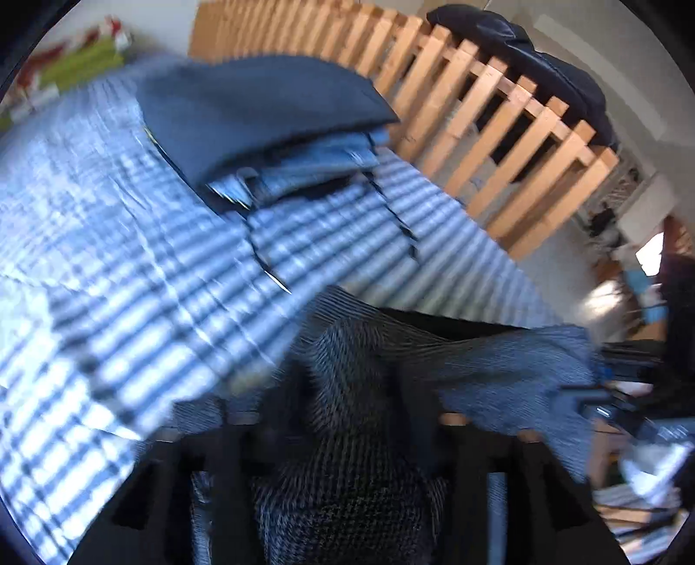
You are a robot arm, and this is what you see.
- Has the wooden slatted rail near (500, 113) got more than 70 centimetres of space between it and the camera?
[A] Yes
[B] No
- B
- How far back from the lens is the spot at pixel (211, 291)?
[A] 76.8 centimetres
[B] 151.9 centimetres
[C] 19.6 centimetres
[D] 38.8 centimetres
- C
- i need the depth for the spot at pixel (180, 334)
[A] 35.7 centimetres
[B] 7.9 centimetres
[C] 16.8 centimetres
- C
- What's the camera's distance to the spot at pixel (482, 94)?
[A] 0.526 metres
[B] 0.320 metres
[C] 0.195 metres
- B
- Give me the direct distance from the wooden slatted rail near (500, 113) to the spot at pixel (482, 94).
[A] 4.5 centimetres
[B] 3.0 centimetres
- A
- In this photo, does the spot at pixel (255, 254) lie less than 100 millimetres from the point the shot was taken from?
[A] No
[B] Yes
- A
